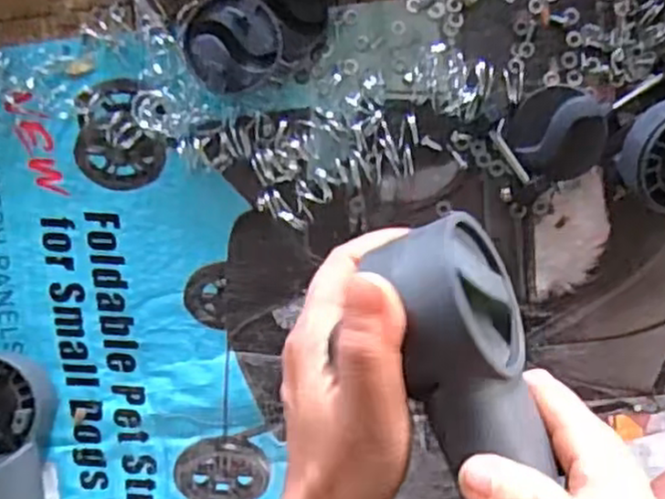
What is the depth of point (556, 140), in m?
0.433
